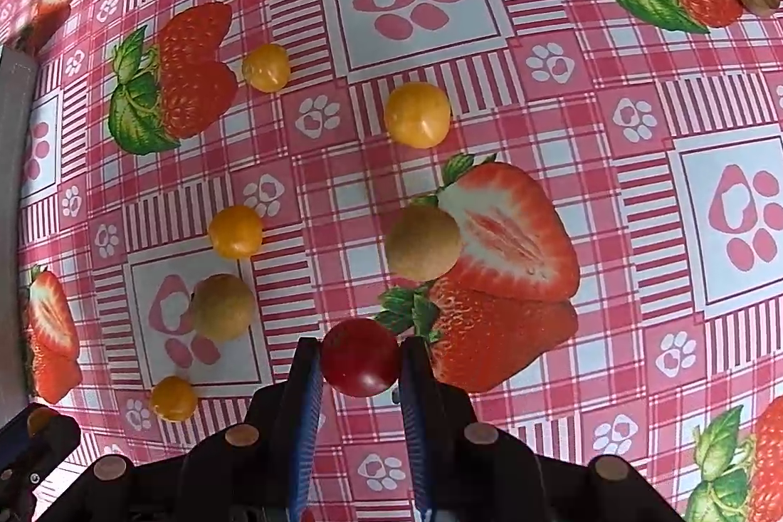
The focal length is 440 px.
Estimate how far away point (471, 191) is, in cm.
16.0
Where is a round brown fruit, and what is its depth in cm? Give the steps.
Pixel: (422, 246)
Opposite edges: (402, 277), (446, 211)
Size in pixels = √((446 - 402)² + (277 - 211)²) = 79 px
Real size ≈ 2.8 cm
Distance from the camera = focal length · real size / size in pixels = 440 · 2.8 / 79 = 15.6 cm
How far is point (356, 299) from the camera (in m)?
0.171
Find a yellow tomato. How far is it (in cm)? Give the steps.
Pixel: (418, 110)
Opposite edges: (385, 109), (450, 120)
Size in pixels = √((450 - 385)² + (120 - 109)²) = 66 px
Real size ≈ 2.4 cm
Distance from the camera = focal length · real size / size in pixels = 440 · 2.4 / 66 = 16.0 cm
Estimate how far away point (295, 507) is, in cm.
6.5
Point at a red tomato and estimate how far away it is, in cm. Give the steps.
Pixel: (359, 348)
Opposite edges: (360, 317), (360, 397)
Size in pixels = 397 - 317 = 80 px
Real size ≈ 2.2 cm
Distance from the camera = focal length · real size / size in pixels = 440 · 2.2 / 80 = 12.1 cm
